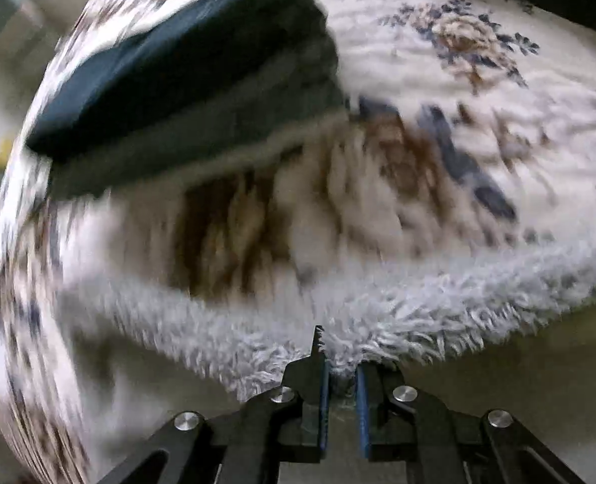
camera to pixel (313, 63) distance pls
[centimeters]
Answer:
The depth is 31.6 centimeters.
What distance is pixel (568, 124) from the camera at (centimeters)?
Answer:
32.3 centimeters.
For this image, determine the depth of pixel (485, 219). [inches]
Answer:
About 11.7 inches from the camera.
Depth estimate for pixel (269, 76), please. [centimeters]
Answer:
About 29.8 centimeters.
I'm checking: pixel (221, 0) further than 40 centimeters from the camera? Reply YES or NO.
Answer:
NO.
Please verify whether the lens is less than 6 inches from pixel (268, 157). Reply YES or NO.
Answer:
NO.
